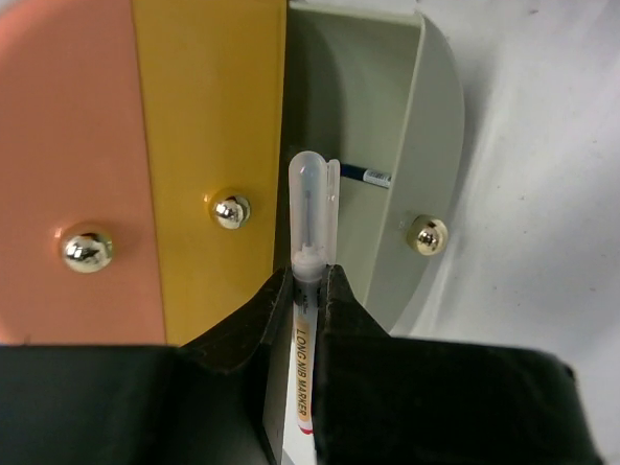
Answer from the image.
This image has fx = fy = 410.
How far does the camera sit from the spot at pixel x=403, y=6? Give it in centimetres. 25.9 centimetres
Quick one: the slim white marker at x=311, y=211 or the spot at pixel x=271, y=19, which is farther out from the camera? the spot at pixel x=271, y=19
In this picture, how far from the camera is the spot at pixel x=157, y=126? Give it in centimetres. 18.3 centimetres
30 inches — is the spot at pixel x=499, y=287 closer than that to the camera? yes
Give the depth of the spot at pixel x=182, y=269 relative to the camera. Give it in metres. 0.225 metres
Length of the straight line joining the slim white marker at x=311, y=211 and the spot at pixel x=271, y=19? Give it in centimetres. 12.6 centimetres
